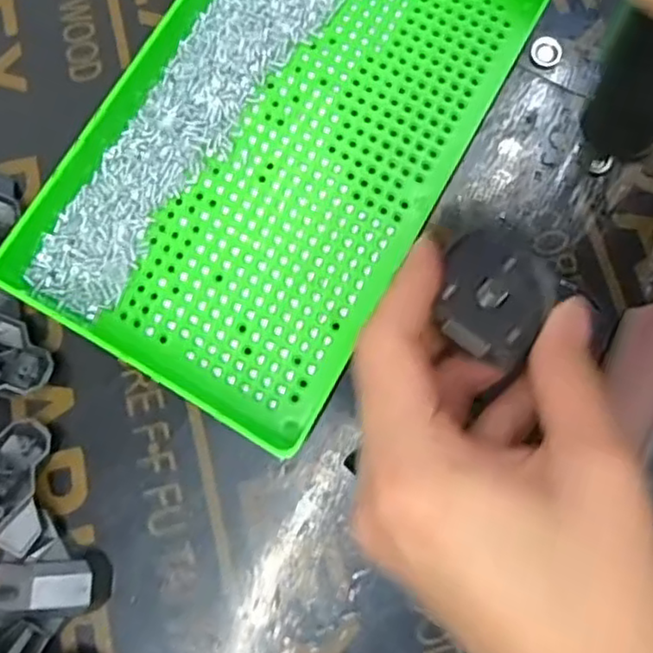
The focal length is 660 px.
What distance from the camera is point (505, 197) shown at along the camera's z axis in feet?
1.003

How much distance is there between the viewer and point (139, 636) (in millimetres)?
299

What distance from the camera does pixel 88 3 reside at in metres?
0.327

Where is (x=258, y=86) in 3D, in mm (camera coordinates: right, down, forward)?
(-32, -115, 301)

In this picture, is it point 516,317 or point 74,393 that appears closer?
point 516,317

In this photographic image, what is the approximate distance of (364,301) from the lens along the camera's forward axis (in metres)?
0.292

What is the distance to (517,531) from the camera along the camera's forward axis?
0.594 feet

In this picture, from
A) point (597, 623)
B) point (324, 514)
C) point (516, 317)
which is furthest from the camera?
point (324, 514)

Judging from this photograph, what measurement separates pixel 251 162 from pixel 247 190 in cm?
1.4

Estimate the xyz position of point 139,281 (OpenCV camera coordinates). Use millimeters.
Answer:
(-83, -23, 298)

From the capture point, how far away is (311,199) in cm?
29.8

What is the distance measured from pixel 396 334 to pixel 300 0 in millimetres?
193

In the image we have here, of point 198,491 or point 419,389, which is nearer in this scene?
point 419,389

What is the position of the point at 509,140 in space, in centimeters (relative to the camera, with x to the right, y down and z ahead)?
(8.9, -9.2, 30.8)

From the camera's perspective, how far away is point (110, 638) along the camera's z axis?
0.299 metres

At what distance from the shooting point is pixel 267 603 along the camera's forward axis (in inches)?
11.51

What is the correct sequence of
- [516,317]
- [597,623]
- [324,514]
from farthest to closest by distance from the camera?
[324,514] > [516,317] > [597,623]

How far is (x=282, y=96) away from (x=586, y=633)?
0.241 meters

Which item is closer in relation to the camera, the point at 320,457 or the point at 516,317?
the point at 516,317

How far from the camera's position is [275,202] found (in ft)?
0.976

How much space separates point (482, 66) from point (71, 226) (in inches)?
8.03

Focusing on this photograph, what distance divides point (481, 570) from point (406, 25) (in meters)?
0.243

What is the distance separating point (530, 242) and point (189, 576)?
208 millimetres
